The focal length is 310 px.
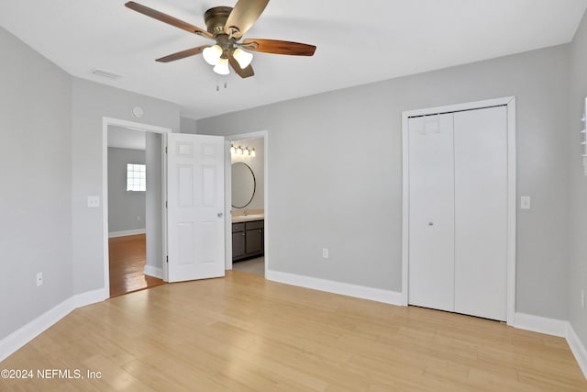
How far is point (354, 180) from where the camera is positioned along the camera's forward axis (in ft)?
12.1

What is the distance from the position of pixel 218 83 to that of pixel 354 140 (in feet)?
5.60

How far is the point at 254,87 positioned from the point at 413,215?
2.33m

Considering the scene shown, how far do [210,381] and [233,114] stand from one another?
3.75 meters

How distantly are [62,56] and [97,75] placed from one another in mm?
475

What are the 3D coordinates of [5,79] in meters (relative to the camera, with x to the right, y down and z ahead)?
(-2.22, -0.90, 2.39)

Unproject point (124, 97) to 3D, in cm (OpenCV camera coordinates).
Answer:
(-207, -120, 379)

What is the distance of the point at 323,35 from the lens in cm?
248

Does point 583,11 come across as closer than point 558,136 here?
Yes

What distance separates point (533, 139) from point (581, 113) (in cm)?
45

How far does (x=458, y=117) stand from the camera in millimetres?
3080

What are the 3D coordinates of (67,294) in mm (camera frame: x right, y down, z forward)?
(-2335, 1014, 3209)

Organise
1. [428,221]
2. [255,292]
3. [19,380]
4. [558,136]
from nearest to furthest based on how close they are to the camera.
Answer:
[19,380], [558,136], [428,221], [255,292]

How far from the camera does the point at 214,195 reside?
454 centimetres

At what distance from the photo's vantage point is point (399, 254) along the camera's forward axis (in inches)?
134

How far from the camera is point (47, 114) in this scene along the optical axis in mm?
2910

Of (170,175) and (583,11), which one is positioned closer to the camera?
(583,11)

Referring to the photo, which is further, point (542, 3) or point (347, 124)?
point (347, 124)

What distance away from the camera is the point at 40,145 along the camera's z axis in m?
2.81

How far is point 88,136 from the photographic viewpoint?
3.46 meters

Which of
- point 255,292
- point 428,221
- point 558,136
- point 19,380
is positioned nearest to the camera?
point 19,380

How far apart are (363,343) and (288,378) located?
776mm

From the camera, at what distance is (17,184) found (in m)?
2.53
